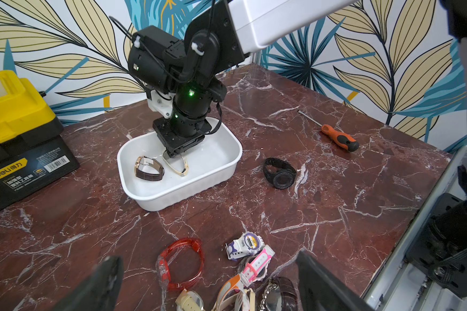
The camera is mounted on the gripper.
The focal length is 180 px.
Q: Would the red watch at column 183, row 261 have to shift left in the image to move horizontally toward the black watch at column 279, row 174?
a) no b) yes
A: a
Q: False or true: from the camera, it is false that the black watch at column 279, row 174 is left of the red watch at column 183, row 261?
a) false b) true
A: b
